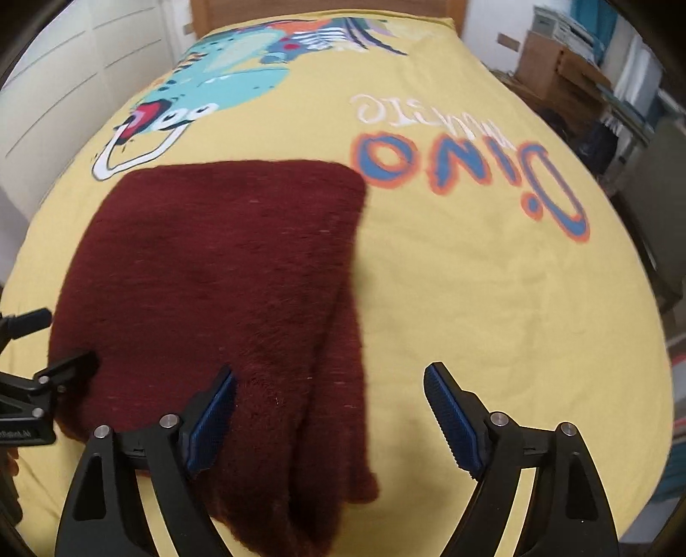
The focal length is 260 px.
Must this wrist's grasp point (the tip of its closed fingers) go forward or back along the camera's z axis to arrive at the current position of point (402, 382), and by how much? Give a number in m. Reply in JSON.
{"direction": "forward", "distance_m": 0.037}

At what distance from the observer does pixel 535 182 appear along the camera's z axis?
263 millimetres

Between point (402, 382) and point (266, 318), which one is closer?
point (266, 318)

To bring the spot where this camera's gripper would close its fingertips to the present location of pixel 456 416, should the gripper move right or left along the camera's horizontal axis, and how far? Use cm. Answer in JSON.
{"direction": "right", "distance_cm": 3.9}

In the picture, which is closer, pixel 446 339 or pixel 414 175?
pixel 446 339

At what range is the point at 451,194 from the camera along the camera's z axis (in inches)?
9.32

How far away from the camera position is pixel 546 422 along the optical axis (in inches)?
5.67

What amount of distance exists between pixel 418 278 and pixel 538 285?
122 millimetres

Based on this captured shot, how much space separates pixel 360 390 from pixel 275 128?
329 mm

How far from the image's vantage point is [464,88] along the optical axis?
435mm

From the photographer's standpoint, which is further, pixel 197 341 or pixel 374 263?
pixel 374 263

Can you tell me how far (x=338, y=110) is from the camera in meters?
0.320

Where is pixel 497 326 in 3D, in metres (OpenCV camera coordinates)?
(0.124, 0.026, 0.179)

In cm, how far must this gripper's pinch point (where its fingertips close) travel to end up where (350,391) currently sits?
2.9

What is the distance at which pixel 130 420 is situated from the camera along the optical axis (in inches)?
4.12

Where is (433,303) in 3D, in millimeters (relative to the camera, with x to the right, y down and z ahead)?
(71, 7, 189)

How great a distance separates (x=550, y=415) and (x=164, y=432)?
248 millimetres

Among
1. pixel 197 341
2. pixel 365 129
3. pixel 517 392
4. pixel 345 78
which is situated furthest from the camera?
pixel 345 78

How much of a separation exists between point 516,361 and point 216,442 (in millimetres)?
202

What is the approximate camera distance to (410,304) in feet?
0.621

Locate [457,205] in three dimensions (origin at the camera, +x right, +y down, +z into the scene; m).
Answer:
(0.116, -0.085, 0.230)

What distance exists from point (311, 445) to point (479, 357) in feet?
0.425

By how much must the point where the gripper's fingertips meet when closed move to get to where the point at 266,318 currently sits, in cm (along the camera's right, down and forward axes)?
(-4.0, -2.3, 1.1)

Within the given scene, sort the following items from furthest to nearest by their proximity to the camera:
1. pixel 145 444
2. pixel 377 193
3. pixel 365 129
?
pixel 365 129
pixel 377 193
pixel 145 444

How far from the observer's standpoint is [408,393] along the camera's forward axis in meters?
0.163

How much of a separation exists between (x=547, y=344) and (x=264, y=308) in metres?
0.223

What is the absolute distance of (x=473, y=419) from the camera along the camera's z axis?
0.071m
